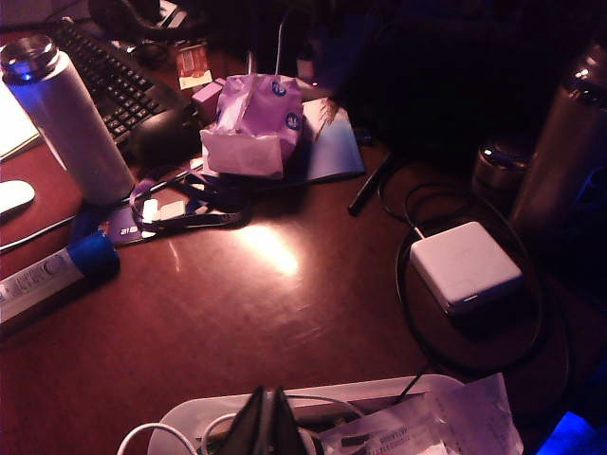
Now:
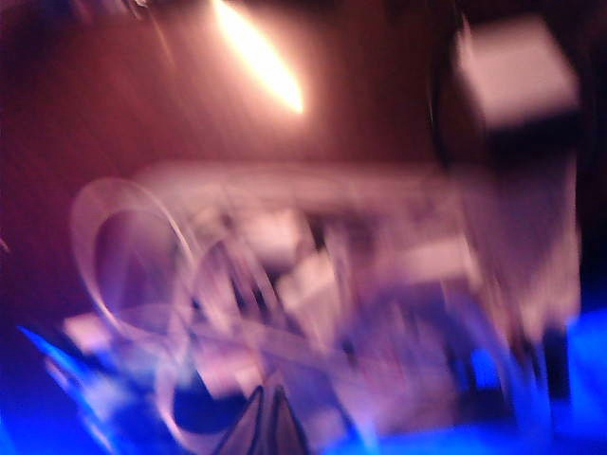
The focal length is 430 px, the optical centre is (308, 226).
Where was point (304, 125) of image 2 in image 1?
[296, 322]
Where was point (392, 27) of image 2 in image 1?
[359, 230]
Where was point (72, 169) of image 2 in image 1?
[96, 388]
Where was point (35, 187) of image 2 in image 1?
[63, 409]
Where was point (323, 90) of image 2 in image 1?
[309, 289]
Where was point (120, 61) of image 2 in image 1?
[139, 284]
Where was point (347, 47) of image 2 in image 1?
[325, 251]
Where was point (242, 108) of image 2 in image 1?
[242, 313]
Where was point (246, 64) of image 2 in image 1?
[243, 275]
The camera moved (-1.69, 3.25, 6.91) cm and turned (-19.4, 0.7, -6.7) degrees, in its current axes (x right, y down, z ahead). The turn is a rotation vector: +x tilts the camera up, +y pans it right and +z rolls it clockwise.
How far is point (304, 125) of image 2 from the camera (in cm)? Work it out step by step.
In image 1: (296, 322)
Lens distortion: small
Corrected for the turn = (296, 322) rotated by (19.4, -0.7, 6.7) degrees = (288, 173)
Shift in y = 173 - 125 = 48 px
Pixels from centre = 173 - 226 = -53 px
Depth = (focal length * move down - pixels from centre * move ahead) / shift = (430 * 3.25 - (-53) * 6.91) / 48 = (1397.5 - (-366.23)) / 48 = 1763.73 / 48 = 36.7 cm
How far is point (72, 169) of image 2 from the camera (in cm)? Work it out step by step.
In image 1: (96, 388)
Lens distortion: small
Corrected for the turn = (96, 388) rotated by (19.4, -0.7, 6.7) degrees = (93, 212)
Shift in y = 212 - 169 = 43 px
Pixels from centre = 212 - 226 = -14 px
Depth = (focal length * move down - pixels from centre * move ahead) / shift = (430 * 3.25 - (-14) * 6.91) / 43 = (1397.5 - (-96.74)) / 43 = 1494.24 / 43 = 34.7 cm
